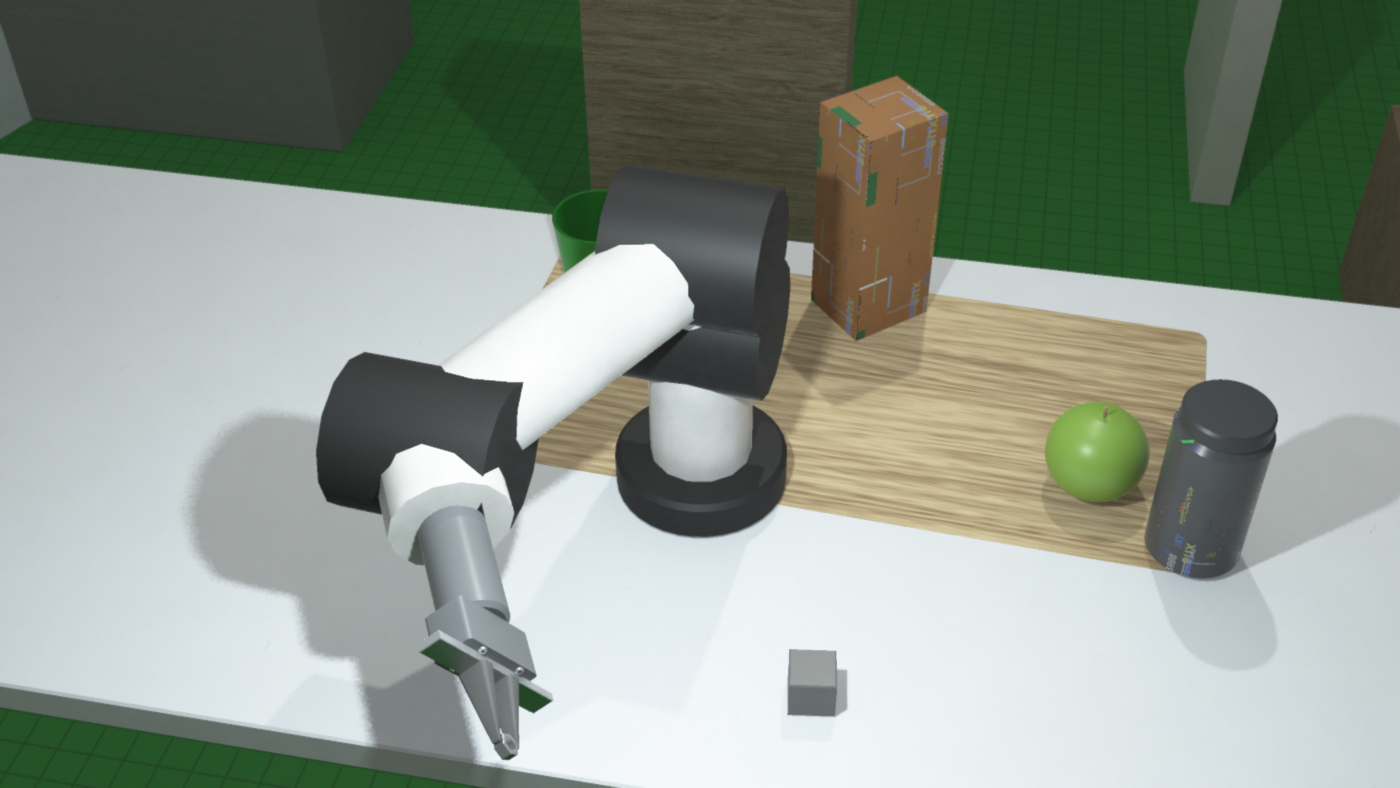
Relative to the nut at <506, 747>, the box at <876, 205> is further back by 43.6 cm.
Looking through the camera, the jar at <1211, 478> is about 113.5 cm away.
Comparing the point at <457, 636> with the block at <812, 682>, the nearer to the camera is the point at <457, 636>.
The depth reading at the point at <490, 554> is 97.6 cm.
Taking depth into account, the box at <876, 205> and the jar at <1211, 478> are 35.6 cm apart.
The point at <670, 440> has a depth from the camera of 122.0 cm.
